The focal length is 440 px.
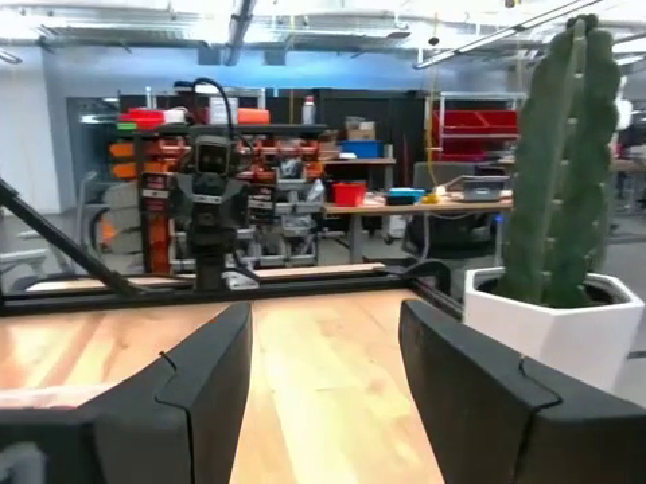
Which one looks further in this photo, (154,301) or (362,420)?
(154,301)

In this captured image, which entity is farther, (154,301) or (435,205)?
(435,205)

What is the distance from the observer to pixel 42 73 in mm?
4553

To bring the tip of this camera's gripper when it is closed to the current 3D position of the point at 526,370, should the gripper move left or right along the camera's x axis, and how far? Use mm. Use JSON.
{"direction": "right", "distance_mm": 31}

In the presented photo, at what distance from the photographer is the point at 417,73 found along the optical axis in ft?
17.657

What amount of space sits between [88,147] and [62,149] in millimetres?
281

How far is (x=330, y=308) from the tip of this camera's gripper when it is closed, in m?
0.620

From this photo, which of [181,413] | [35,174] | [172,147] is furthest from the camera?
[35,174]

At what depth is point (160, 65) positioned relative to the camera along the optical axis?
16.051 feet

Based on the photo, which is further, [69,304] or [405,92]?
[405,92]

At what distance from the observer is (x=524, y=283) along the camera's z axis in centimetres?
39.5

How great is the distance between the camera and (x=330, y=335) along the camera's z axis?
621mm

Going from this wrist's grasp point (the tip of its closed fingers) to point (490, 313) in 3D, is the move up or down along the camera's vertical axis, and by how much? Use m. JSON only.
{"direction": "down", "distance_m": 0.042}

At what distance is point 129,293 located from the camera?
2.318ft

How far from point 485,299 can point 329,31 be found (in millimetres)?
5172

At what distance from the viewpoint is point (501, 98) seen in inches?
211.10

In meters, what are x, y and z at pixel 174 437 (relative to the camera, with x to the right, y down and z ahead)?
(-0.018, 0.024, 0.052)

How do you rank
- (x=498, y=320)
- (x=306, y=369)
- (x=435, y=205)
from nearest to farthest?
(x=498, y=320) → (x=306, y=369) → (x=435, y=205)

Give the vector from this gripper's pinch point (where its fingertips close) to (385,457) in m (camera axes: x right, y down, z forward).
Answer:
(0.053, 0.166, 0.268)

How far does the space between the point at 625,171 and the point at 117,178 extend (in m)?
3.810

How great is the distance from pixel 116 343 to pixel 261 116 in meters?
1.999

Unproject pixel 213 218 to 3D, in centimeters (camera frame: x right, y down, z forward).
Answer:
(-15.1, -3.2, 58.6)

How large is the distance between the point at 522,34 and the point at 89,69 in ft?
16.622

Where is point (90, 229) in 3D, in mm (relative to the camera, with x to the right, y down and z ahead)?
(-1805, -100, 3217)

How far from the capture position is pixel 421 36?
522.1 centimetres

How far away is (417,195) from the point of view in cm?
276.4

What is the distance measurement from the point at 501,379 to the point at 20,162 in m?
5.717
